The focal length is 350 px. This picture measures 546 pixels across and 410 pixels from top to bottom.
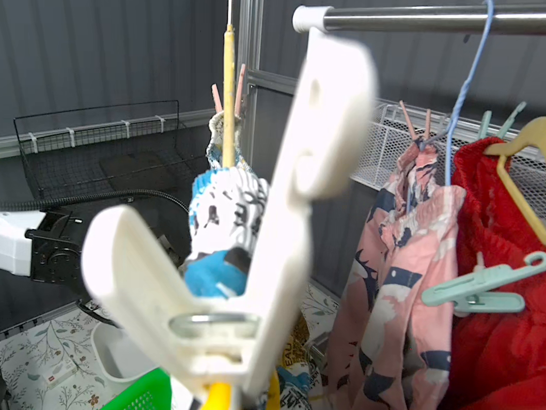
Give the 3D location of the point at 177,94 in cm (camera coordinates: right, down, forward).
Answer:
(-24.4, -25.8, 85.1)

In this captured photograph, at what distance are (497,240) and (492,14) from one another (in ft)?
0.576

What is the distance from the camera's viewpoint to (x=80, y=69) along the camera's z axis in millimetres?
673

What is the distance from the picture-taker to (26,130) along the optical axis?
2.098 ft

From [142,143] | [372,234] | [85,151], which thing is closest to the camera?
[372,234]

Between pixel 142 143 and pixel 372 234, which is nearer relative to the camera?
pixel 372 234

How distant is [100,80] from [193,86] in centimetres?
23.9

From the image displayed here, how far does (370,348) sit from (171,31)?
0.747 meters

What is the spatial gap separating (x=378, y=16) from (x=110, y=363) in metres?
0.696

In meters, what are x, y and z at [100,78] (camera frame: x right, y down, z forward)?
(-0.372, -0.252, 0.708)

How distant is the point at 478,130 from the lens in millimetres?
589

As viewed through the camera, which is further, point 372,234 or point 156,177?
point 156,177

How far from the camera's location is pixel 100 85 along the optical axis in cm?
71.3

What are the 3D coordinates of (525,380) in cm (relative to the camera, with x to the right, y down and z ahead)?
(16.2, 10.7, 24.8)

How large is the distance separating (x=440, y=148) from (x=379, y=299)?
0.880 feet

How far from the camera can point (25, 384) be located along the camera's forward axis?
597 mm

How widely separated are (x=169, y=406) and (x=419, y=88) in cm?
68.7

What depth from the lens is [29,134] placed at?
0.641 m

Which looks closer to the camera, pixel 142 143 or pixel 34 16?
pixel 34 16

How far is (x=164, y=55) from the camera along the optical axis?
79.1 centimetres

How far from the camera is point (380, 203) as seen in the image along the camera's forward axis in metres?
0.569

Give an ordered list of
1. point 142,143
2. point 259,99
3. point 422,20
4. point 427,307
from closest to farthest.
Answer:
point 427,307 < point 422,20 < point 142,143 < point 259,99

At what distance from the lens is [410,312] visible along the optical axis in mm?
279
